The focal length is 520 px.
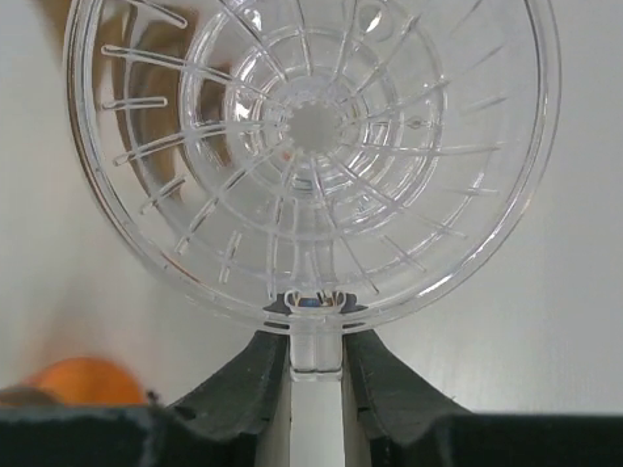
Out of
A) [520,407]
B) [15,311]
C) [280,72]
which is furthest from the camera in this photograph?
[15,311]

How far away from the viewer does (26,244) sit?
357 mm

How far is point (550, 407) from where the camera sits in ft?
1.042

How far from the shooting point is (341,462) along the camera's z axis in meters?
0.320

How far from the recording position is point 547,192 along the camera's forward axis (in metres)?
0.340

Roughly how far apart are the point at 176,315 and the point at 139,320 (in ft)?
0.083

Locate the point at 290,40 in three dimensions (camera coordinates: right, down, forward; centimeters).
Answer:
(-0.7, -6.3, 17.1)

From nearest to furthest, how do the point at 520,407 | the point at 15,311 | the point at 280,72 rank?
the point at 280,72 → the point at 520,407 → the point at 15,311

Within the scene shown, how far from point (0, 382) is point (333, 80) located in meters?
0.314

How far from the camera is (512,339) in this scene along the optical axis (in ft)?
1.070

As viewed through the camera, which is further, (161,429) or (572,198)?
(572,198)

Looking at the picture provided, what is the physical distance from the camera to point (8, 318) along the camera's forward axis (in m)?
0.350

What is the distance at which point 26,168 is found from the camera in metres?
0.366

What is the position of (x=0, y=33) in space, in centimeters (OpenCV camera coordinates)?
(-22.8, -14.7, 38.5)

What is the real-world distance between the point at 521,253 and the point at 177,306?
0.231 meters

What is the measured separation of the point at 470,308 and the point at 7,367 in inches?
12.31

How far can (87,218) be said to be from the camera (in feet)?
1.173

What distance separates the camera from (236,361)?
0.100 m

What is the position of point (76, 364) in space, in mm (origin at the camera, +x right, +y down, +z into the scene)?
(-156, 87, 339)

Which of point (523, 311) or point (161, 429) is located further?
point (523, 311)

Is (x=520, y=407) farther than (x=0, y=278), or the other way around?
(x=0, y=278)

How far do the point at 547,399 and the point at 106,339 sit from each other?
29.2 centimetres

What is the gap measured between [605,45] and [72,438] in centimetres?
41.8
